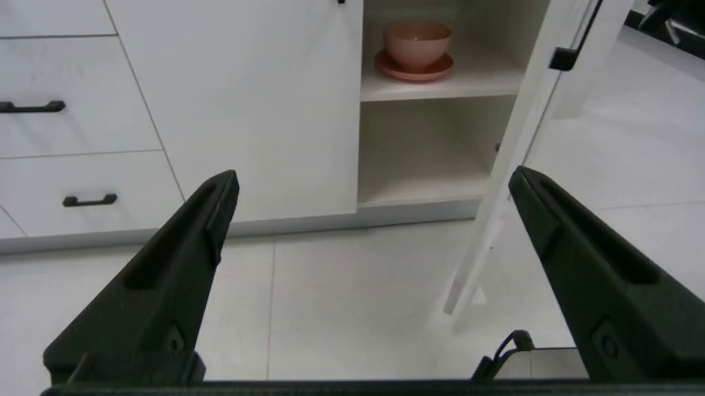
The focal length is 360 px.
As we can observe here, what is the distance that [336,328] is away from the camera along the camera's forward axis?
0.775 metres

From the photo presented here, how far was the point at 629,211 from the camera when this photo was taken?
3.526 ft

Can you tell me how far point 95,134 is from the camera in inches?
26.79

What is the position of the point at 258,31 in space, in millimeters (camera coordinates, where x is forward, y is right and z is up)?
(577, -151, 280)

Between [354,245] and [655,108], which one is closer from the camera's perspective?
[354,245]

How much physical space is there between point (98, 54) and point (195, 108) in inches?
6.47

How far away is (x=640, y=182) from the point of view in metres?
1.179

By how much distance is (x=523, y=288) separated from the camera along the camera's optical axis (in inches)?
33.62

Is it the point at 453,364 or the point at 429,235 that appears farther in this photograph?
the point at 429,235

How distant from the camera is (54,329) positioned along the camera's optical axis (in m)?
0.769

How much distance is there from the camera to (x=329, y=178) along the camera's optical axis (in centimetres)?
77.9

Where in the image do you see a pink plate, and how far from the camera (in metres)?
(416, 70), 0.751 metres

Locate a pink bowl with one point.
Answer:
(419, 39)

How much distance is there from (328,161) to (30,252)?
82.6 centimetres

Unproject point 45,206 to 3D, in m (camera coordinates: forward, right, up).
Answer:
(0.780, -0.669, -0.003)

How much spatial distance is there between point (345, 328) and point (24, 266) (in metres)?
0.815

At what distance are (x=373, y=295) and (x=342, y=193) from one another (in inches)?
9.80

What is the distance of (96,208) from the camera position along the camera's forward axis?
2.603ft

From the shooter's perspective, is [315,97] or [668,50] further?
[668,50]
